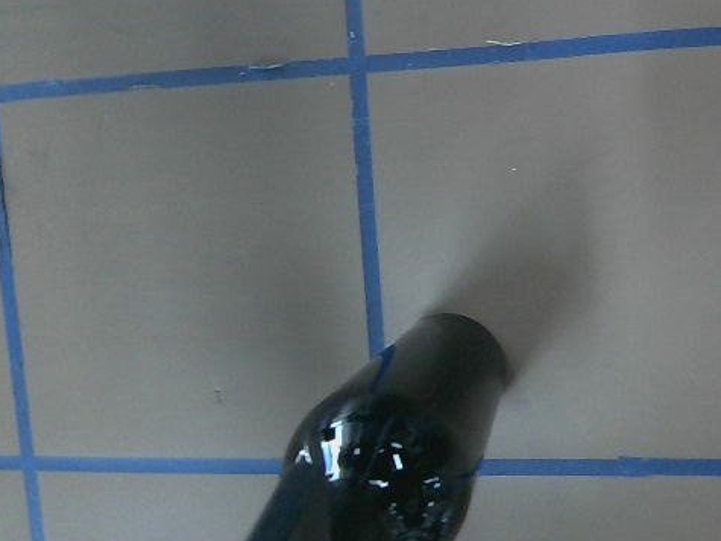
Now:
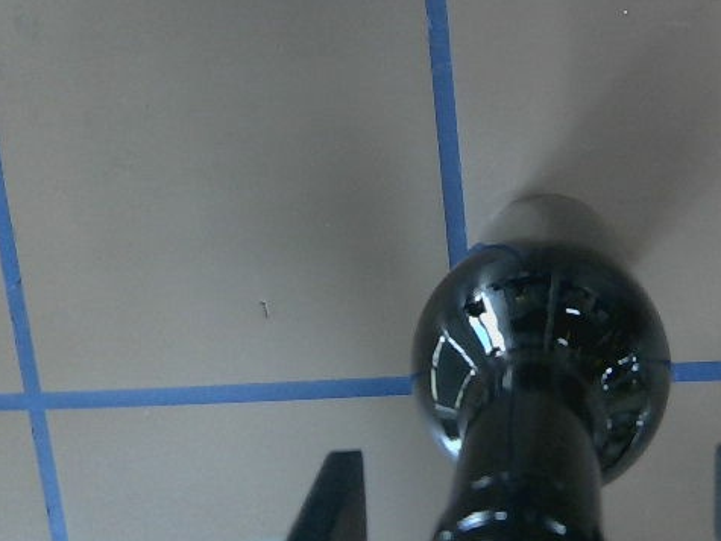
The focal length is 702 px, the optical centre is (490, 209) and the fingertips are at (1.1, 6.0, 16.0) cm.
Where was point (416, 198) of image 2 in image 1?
[344, 310]
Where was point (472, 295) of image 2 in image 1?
[332, 421]
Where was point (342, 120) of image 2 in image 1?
[285, 245]
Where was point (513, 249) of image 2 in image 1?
[375, 387]
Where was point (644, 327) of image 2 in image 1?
[451, 455]
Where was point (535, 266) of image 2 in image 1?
[376, 408]
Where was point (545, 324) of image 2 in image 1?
[370, 459]
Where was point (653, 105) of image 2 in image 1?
[536, 244]
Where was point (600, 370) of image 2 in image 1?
[399, 496]
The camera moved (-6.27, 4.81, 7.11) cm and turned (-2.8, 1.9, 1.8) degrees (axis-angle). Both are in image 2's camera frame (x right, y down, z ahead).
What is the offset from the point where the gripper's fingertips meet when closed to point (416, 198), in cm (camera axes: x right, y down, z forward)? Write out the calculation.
Same point in image 1: (344, 310)
Lens distortion: small
Corrected for the turn = (344, 310) rotated by (2.8, -1.9, -1.8) degrees = (323, 281)
Shift in x = 323 - 416 = -93 px
Pixels from centre = 323 - 490 = -167 px
Depth = (focal length * move right - pixels from centre * move ahead) / shift = (702 * (-6.27) - (-167) * 7.11) / (-93) = (-4401.54 - (-1187.37)) / (-93) = -3214.17 / (-93) = 34.6 cm
Right of the camera = (x - centre x) * depth / focal length = (416 - 490) * 34.6 / 702 = -3.6 cm
Down from the camera = (y - centre y) * depth / focal length = (198 - 209) * 34.6 / 702 = -0.5 cm
From the fingertips = (right, down, depth) - fingertips = (-3.6, -0.5, 34.6) - (1.1, 6.0, 16.0) = (-4.7, -6.5, 18.6) cm
Between the fingers? no
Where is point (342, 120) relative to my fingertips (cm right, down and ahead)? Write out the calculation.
Same point in image 1: (285, 245)
Lens distortion: small
Corrected for the turn = (285, 245) rotated by (2.8, -1.9, -1.8) degrees = (261, 218)
Shift in y = 218 - 120 = 98 px
Pixels from centre = 218 - 209 = 9 px
Depth = (focal length * move down - pixels from centre * move ahead) / shift = (702 * 4.81 - 9 * 7.11) / 98 = (3376.62 - 63.99) / 98 = 3312.63 / 98 = 33.8 cm
Right of the camera = (x - centre x) * depth / focal length = (342 - 490) * 33.8 / 702 = -7.1 cm
Down from the camera = (y - centre y) * depth / focal length = (120 - 209) * 33.8 / 702 = -4.3 cm
From the fingertips = (right, down, depth) - fingertips = (-7.1, -4.3, 33.8) - (1.1, 6.0, 16.0) = (-8.2, -10.3, 17.8) cm
Between the fingers? no
